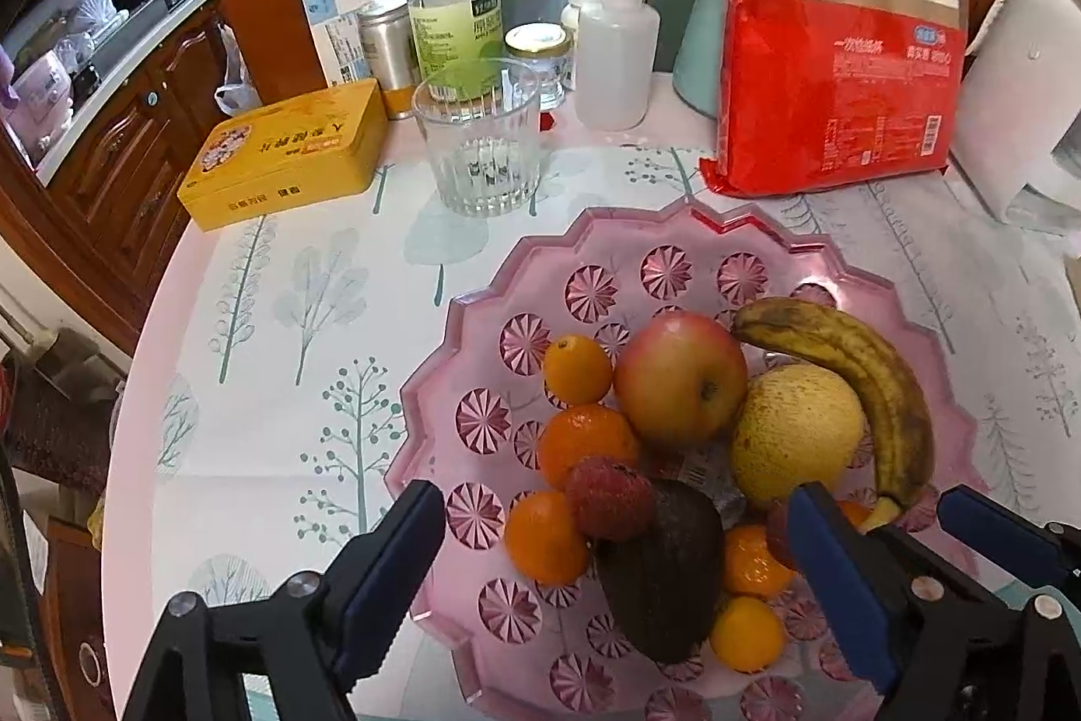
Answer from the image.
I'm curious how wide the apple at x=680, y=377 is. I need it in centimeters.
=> 6.1
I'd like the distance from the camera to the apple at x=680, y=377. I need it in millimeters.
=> 204
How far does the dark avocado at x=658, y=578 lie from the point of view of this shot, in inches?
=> 6.7
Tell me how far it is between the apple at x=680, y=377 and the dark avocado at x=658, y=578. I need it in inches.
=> 3.3
